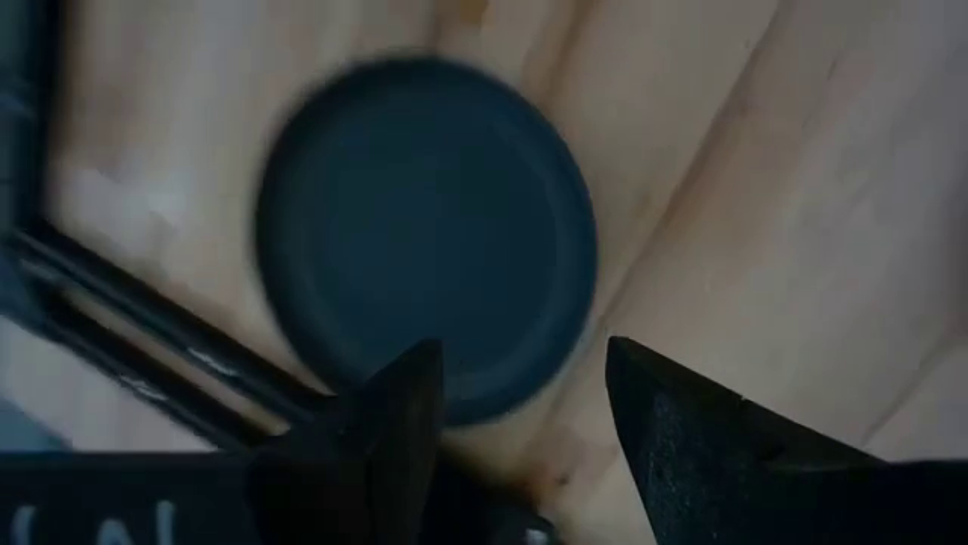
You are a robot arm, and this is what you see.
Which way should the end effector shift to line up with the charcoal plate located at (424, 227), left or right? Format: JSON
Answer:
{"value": "left"}
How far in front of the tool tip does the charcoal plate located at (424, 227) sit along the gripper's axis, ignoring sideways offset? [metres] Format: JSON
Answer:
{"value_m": 0.163}
